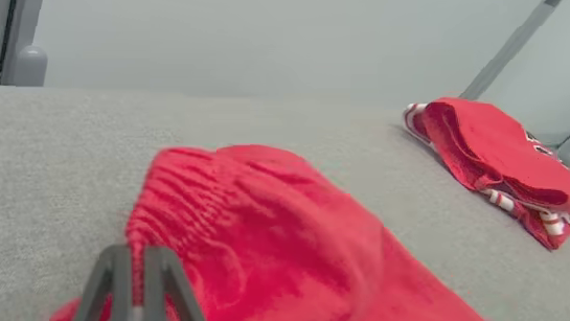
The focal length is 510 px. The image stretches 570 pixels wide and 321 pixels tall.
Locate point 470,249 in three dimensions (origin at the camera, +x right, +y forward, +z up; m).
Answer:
(0.127, 0.401, -0.064)

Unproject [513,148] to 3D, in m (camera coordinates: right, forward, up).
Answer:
(0.206, 0.552, 0.008)

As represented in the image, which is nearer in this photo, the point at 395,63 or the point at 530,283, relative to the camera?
the point at 530,283

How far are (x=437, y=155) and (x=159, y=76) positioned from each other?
402 millimetres

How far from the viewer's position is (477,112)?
0.56 meters

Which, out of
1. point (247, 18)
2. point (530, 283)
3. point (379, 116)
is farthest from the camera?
point (247, 18)

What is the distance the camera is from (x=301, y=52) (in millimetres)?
901

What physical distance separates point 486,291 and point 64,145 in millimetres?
281

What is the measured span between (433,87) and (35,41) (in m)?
0.87

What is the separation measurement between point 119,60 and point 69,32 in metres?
0.09

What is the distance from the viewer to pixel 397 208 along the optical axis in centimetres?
39.8

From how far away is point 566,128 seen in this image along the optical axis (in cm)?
132.6

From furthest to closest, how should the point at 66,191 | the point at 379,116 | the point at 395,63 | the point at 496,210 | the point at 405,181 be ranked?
the point at 395,63
the point at 379,116
the point at 496,210
the point at 405,181
the point at 66,191

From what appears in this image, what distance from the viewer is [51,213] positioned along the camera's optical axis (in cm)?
22.3

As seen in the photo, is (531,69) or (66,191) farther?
(531,69)

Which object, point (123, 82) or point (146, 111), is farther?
point (123, 82)

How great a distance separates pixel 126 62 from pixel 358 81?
492 millimetres

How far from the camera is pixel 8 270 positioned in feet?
0.61

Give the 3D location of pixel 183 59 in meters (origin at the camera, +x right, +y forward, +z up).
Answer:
(-0.148, 0.759, 0.148)

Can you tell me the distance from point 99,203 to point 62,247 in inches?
1.56

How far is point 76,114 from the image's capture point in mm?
310

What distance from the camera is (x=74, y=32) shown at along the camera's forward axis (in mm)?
622

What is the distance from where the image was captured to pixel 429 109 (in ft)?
1.79
